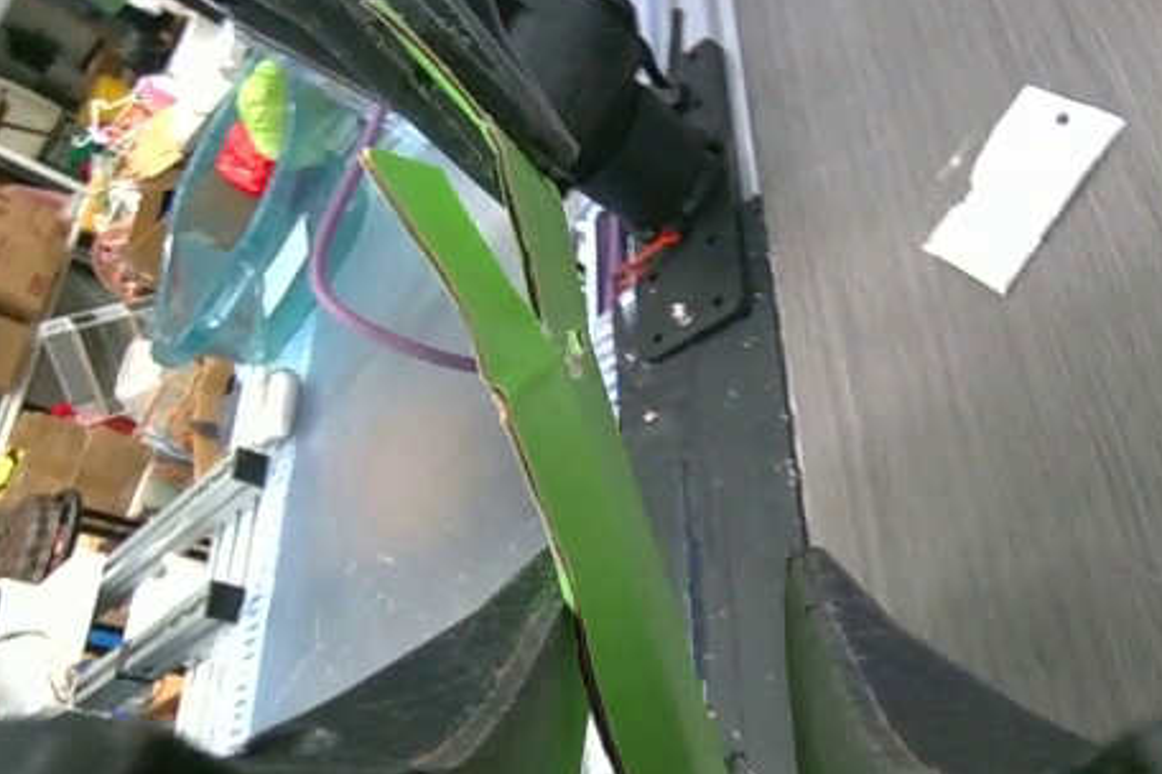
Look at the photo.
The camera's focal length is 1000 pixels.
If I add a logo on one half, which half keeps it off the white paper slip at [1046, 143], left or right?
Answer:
Left
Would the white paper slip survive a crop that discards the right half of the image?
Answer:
No
